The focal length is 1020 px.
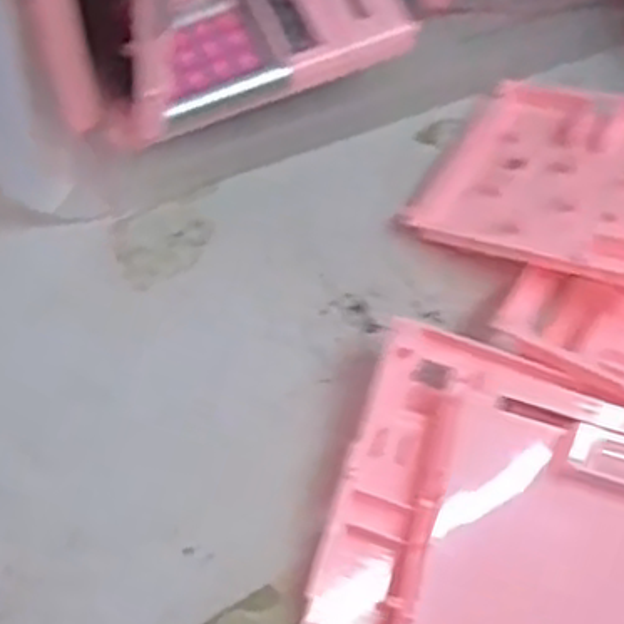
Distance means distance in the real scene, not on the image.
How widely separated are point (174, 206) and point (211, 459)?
14.4cm

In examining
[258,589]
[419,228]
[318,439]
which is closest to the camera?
[258,589]

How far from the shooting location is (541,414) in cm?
48.1

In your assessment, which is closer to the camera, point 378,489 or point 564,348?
point 378,489

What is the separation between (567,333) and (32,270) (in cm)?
27.3

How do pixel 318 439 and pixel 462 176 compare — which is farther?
pixel 462 176

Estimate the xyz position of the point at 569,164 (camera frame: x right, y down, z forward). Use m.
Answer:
(0.135, -0.076, 0.598)

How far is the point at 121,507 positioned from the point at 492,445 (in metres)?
0.173

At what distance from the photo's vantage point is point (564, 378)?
1.634ft

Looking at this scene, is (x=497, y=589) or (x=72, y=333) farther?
(x=72, y=333)

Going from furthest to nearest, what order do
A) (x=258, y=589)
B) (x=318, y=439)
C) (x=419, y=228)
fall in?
(x=419, y=228)
(x=318, y=439)
(x=258, y=589)

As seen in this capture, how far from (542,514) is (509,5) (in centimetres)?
30.4

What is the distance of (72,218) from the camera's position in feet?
1.724

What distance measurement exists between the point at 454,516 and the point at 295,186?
0.214 m

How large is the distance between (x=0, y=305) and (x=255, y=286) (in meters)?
0.133

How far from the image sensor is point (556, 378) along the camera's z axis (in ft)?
1.631

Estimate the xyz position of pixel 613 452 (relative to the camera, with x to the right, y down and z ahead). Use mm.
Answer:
(133, 65, 481)

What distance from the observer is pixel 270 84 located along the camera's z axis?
0.548 metres

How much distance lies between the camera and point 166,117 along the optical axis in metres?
0.532

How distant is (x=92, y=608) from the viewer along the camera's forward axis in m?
0.437

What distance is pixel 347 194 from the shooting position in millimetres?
588

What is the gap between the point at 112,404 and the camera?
495mm

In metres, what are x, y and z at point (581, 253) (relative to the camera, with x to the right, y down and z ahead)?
(0.128, -0.026, 0.534)
